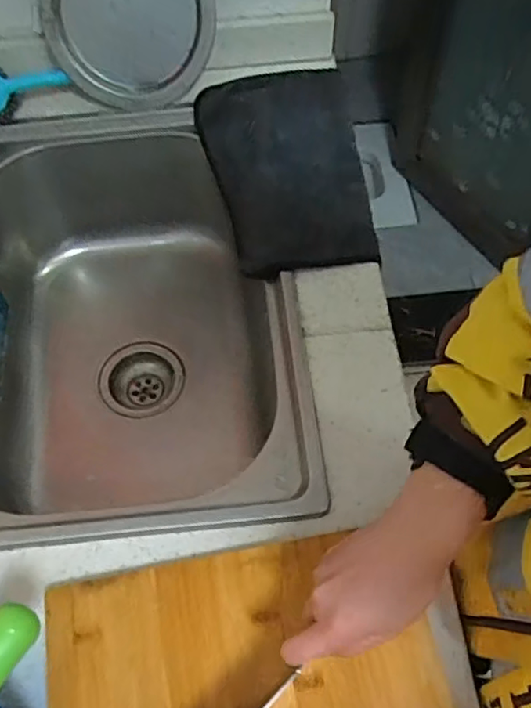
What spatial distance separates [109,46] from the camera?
69.8 centimetres

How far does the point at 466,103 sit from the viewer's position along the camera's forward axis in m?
1.324

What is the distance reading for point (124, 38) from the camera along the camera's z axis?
696 mm

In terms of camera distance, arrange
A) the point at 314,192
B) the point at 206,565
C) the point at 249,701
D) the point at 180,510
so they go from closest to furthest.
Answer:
the point at 249,701 < the point at 206,565 < the point at 180,510 < the point at 314,192

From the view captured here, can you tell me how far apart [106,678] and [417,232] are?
4.741ft

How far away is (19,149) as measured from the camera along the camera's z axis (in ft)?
2.384

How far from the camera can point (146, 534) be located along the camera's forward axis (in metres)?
0.482

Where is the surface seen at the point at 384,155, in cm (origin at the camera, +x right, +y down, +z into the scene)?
(30.8, -50.6, 166.5)

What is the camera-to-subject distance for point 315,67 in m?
0.774

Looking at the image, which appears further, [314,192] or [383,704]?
[314,192]

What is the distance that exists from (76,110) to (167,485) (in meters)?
0.445

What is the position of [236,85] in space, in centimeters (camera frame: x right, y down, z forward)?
(-3.5, -30.8, 74.9)

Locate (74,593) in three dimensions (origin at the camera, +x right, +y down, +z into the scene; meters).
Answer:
(-0.147, 0.184, 0.439)

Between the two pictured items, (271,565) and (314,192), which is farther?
(314,192)

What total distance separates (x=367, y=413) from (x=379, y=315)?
10.7 centimetres

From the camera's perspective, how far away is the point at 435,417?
1.188ft

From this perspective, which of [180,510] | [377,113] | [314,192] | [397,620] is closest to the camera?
[397,620]

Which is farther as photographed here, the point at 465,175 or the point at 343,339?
the point at 465,175

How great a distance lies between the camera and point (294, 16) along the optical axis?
28.66 inches

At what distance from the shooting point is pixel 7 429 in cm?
65.8

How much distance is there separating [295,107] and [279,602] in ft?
1.803

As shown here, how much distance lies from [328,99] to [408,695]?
25.44 inches

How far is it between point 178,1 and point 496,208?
41.92 inches
